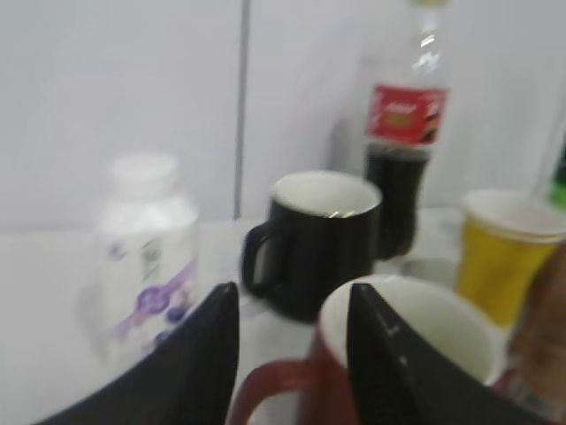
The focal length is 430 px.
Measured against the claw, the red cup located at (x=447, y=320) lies right.
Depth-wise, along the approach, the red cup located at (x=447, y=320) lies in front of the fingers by 3.2 inches.
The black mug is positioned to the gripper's right.
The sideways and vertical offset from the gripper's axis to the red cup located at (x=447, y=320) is 3.1 inches to the right and 2.5 inches down.
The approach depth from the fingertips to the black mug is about 6.4 inches.
